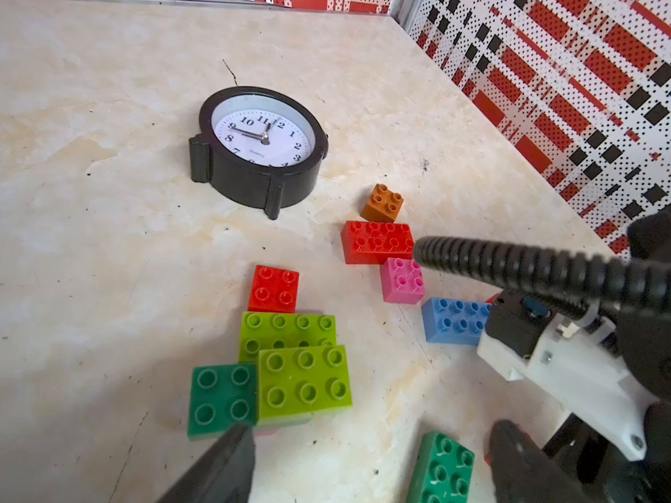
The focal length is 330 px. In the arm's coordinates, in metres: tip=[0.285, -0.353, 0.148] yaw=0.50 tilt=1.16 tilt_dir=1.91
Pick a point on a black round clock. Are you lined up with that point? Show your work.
Black round clock: at (258, 148)
Where the gripper would land if lowered vertically: (288, 484)
Error right in the image: about -0.066 m
Error up in the image: about 0.225 m
Image right, in the arm's axes = (cos(yaw), sin(yaw)) = (cos(0.50), sin(0.50)) = (0.878, 0.479)
Image up, in the arm's axes = (-sin(yaw), cos(yaw)) = (-0.479, 0.878)
Move = error right * image right + error up * image up = -0.066 * (0.878, 0.479) + 0.225 * (-0.479, 0.878) = (-0.166, 0.166) m
Goal = tip + move = (0.285, -0.353) + (-0.166, 0.166) = (0.119, -0.187) m
Distance to move = sqrt((-0.166)^2 + 0.166^2) = 0.235 m
Lined up (within 0.02 m)? 0.235 >= 0.02, so no
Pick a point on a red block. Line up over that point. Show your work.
Red block: at (274, 286)
Where the gripper would land if lowered vertically: (288, 484)
Error right in the image: about -0.030 m
Error up in the image: about 0.109 m
Image right, in the arm's axes = (cos(yaw), sin(yaw)) = (cos(0.50), sin(0.50)) = (0.878, 0.479)
Image up, in the arm's axes = (-sin(yaw), cos(yaw)) = (-0.479, 0.878)
Move = error right * image right + error up * image up = -0.030 * (0.878, 0.479) + 0.109 * (-0.479, 0.878) = (-0.079, 0.081) m
Goal = tip + move = (0.285, -0.353) + (-0.079, 0.081) = (0.206, -0.272) m
Distance to move = sqrt((-0.079)^2 + 0.081^2) = 0.113 m
Lined up before moving (within 0.02 m)? 0.113 >= 0.02, so no
